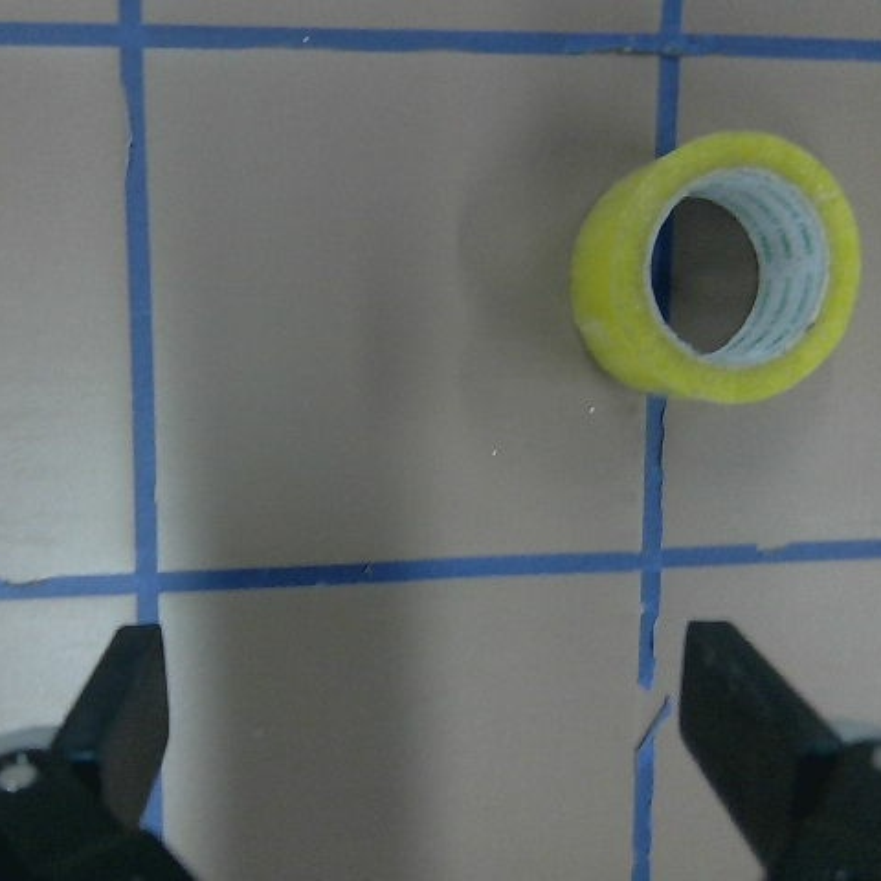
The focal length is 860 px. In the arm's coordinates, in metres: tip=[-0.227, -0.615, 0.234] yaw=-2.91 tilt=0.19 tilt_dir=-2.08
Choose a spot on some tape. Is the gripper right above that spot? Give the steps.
Tape: at (606, 314)
Going straight down, the gripper lands at: (331, 487)
Error right in the picture ≈ 0.113 m
Error up in the picture ≈ 0.075 m
Picture right, in the arm's axes = (cos(yaw), sin(yaw)) = (cos(-2.91), sin(-2.91)) = (-0.973, -0.230)
Picture up, in the arm's axes = (-sin(yaw), cos(yaw)) = (0.230, -0.973)
Move = error right × picture right + error up × picture up = 0.113 × (-0.973, -0.230) + 0.075 × (0.230, -0.973) = (-0.093, -0.099) m
Goal = tip + move = (-0.227, -0.615) + (-0.093, -0.099) = (-0.320, -0.714) m
Distance to move = √((-0.093)² + (-0.099)²) = 0.136 m
Lined up (within 0.02 m)? 0.136 ≥ 0.02, so no
